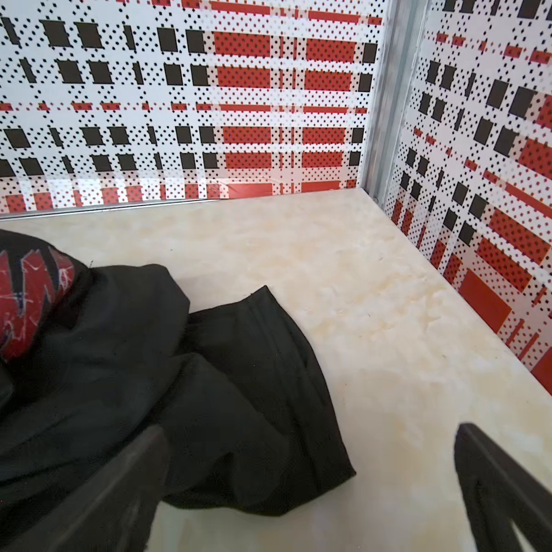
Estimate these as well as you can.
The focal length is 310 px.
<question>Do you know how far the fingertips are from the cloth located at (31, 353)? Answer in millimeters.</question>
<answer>About 139 mm</answer>
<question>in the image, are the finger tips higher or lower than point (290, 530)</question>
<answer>Higher</answer>
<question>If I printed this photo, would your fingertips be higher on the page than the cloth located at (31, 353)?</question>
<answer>No</answer>
